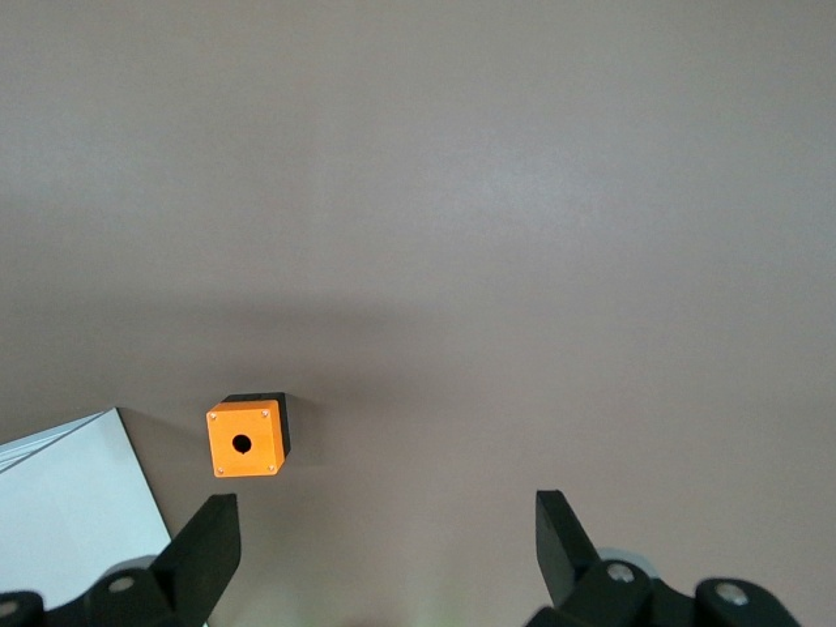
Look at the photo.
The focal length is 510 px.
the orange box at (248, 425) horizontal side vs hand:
left
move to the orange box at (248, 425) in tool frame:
17.7 cm left / 10.7 cm down / 38.8 cm forward
